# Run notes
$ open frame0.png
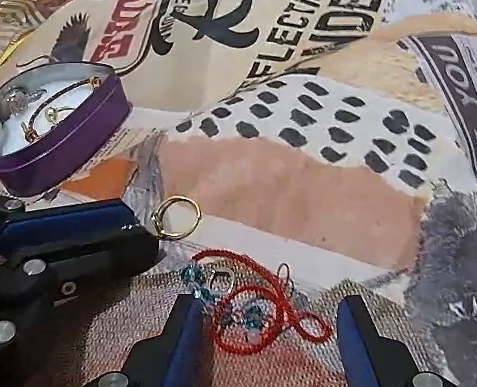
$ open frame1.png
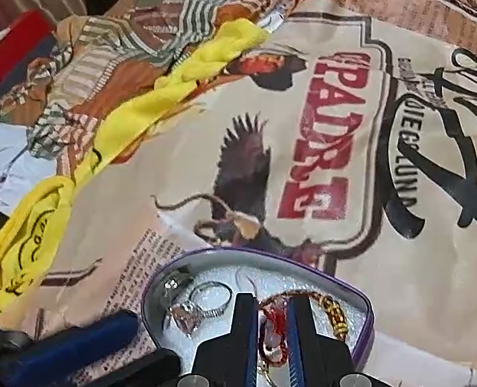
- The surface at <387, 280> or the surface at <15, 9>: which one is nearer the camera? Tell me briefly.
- Looks like the surface at <387, 280>.
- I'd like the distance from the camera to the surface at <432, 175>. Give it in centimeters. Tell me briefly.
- Roughly 19.7 cm.
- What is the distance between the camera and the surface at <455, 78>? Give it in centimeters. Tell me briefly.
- 28.7 cm from the camera.
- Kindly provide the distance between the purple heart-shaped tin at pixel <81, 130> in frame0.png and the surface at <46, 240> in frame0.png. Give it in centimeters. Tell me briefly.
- That's roughly 11.3 cm.
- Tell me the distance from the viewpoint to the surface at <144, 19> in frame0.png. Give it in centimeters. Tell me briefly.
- Maybe 32.2 cm.
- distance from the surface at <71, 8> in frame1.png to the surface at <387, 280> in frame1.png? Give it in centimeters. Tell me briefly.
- It's about 178.2 cm.
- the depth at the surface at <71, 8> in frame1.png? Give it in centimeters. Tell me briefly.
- The surface at <71, 8> in frame1.png sits about 151.9 cm away.
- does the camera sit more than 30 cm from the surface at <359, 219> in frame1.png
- no
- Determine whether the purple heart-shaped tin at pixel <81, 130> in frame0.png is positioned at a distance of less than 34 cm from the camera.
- yes
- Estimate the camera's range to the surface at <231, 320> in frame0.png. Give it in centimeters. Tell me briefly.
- I'd estimate 12.4 cm.
